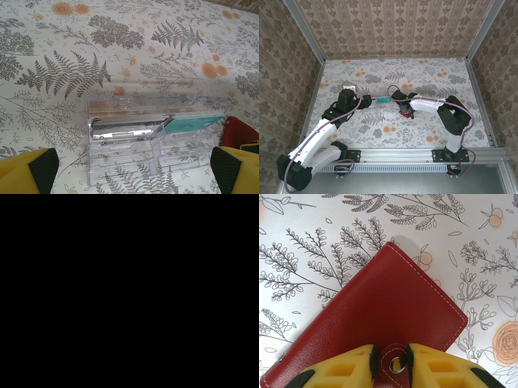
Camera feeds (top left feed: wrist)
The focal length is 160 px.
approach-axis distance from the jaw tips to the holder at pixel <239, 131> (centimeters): 19.5
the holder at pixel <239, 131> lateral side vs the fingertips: right
